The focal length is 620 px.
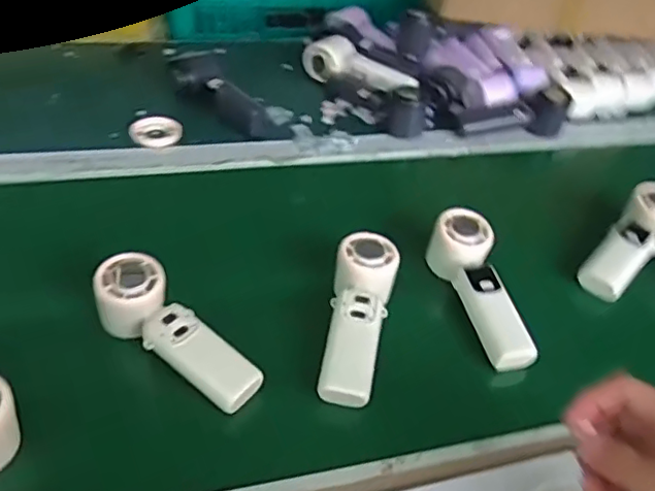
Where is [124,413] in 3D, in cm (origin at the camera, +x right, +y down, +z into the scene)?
(-16.9, 13.9, 51.8)

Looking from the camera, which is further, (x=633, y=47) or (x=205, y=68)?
(x=633, y=47)

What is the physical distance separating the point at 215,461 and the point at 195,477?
19 mm

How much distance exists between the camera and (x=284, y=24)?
3.552ft

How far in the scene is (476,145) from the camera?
0.86 meters

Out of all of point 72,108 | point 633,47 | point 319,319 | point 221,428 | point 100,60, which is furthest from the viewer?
point 633,47

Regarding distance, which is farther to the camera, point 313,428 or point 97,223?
point 97,223

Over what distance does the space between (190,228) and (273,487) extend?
0.26 metres

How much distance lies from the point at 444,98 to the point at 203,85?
326mm

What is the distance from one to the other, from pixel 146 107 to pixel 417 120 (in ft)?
1.16

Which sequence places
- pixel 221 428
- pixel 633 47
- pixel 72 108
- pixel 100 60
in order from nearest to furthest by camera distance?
pixel 221 428, pixel 72 108, pixel 100 60, pixel 633 47

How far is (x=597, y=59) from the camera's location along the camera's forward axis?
0.99m

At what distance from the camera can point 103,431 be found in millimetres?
510

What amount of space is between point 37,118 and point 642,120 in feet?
2.77

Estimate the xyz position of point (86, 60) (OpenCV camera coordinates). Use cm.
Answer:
(-34.6, -26.5, 89.2)

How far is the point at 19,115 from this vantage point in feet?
2.56

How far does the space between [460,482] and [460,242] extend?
0.796ft

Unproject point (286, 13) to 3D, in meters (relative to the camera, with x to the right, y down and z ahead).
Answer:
(-0.072, -0.405, 1.089)

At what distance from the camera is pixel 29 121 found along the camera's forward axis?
0.77 meters

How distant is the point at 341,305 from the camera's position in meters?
0.55

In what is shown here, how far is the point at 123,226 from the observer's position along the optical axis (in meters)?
0.62

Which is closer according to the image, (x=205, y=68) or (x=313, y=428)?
(x=313, y=428)

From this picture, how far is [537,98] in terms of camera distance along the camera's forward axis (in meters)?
0.86
